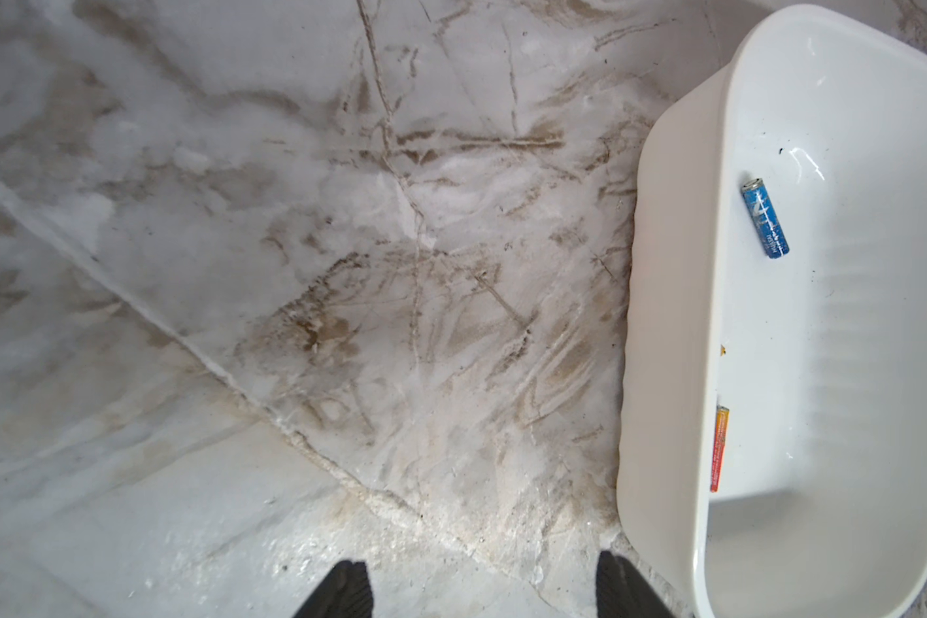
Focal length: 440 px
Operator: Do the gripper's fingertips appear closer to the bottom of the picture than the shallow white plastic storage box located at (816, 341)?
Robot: Yes
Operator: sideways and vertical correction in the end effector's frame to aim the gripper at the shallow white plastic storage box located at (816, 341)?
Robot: Right: 19.8 cm, down: 3.5 cm
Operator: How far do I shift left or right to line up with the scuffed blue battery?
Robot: Right: 15.1 cm
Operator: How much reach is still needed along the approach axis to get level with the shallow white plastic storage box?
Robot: 17.0 cm
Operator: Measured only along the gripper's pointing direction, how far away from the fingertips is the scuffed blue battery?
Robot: 18.1 cm
